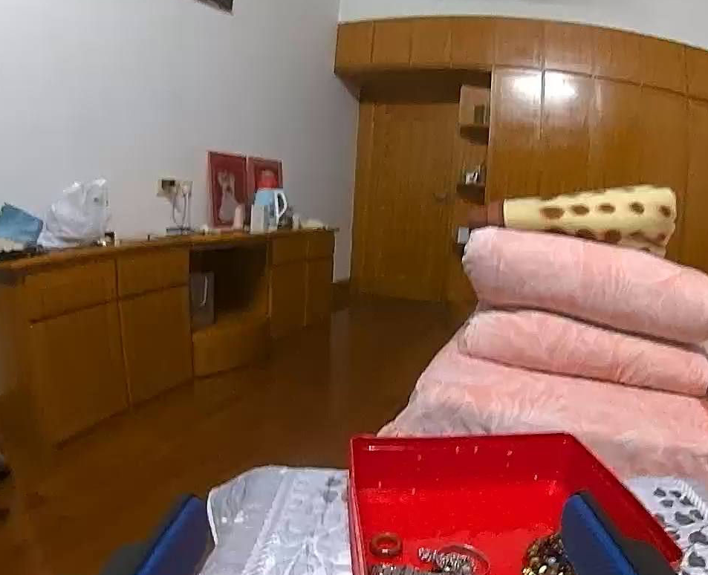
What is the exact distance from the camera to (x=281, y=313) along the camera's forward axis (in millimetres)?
2478

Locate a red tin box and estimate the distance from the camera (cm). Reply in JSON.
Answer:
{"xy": [459, 455], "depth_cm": 44.0}

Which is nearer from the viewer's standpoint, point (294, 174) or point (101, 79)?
point (101, 79)

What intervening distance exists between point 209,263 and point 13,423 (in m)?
1.174

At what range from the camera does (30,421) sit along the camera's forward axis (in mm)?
1203

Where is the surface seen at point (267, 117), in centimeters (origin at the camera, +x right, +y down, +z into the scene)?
(-58.0, -115.7, 288.9)

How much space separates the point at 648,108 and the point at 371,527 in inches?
138.47

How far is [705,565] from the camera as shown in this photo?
0.278 meters

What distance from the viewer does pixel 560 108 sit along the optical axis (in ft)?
9.656

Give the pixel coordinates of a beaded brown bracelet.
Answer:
(544, 563)

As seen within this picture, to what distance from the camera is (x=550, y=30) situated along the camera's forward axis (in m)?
2.882

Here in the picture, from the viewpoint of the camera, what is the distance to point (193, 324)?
1894 mm

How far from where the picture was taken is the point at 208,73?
231.2cm

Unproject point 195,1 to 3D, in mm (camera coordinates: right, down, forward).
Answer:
(-888, -1628, 2069)

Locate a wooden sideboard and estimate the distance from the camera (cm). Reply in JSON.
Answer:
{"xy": [147, 314], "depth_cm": 158.4}

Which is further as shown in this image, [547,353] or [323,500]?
[547,353]

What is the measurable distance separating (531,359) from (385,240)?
318.2cm

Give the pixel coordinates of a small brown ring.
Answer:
(386,542)

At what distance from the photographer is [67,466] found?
118.8cm

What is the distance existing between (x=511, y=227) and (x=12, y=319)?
1.470 meters

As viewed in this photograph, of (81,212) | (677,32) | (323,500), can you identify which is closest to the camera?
(323,500)
